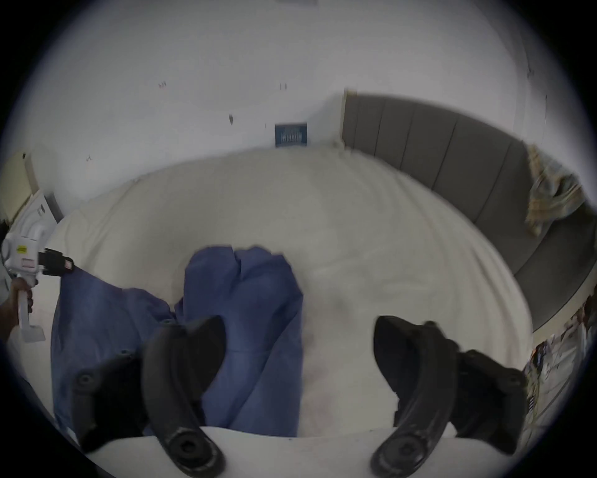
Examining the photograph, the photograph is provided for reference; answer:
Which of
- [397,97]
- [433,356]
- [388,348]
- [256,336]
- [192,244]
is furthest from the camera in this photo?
[397,97]

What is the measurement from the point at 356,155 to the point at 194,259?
69.3 centimetres

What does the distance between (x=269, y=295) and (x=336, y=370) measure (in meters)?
0.131

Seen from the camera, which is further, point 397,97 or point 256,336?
point 397,97

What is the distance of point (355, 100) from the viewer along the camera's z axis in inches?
24.91

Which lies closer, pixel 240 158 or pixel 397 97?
pixel 397 97

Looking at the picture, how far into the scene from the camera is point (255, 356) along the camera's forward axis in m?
0.175

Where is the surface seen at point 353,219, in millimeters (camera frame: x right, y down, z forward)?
(115, -41, 359)

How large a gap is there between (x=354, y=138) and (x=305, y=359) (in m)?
0.858

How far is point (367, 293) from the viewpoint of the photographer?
0.800ft

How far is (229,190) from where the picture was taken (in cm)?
46.4

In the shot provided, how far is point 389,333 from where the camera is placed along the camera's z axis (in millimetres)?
80

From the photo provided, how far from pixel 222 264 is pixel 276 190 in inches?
10.70

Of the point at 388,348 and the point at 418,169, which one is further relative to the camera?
the point at 418,169

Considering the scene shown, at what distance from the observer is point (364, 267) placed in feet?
0.907

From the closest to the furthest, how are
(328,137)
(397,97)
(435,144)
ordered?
(435,144) → (397,97) → (328,137)

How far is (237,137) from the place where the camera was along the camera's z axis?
0.790 metres

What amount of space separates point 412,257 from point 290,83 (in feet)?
3.081

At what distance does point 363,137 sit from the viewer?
2.160 feet

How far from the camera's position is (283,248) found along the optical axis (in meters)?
0.309

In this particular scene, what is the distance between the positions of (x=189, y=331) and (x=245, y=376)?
0.144 meters

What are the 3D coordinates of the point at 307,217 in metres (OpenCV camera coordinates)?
(0.020, -0.044, 0.366)

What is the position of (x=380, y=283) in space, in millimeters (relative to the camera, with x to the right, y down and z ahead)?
(130, 69, 255)
